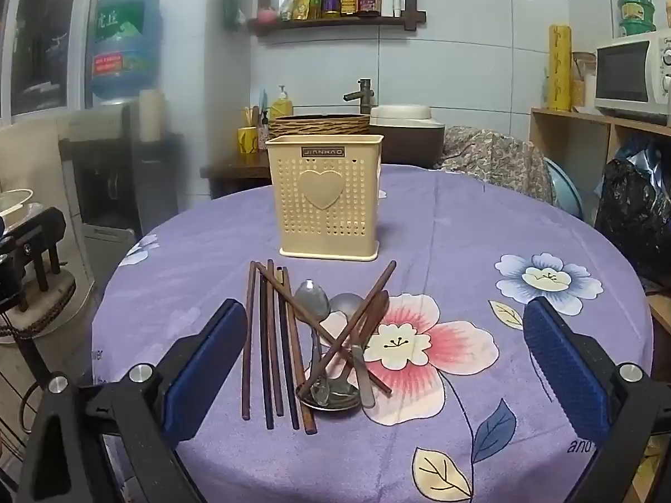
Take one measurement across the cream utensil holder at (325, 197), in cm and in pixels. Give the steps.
True size: about 13.1 cm
Edges: (275, 198), (377, 198)
Size in pixels = 377 - 275 = 102 px
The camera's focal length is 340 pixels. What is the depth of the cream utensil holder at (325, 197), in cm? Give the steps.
Depth = focal length * true size / size in pixels = 340 * 13.1 / 102 = 43.7 cm
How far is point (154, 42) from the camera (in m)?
0.93
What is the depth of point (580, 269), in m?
0.40
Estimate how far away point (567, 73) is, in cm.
115.5
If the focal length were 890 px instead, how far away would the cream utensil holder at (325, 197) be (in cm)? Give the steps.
Depth = focal length * true size / size in pixels = 890 * 13.1 / 102 = 114.3 cm
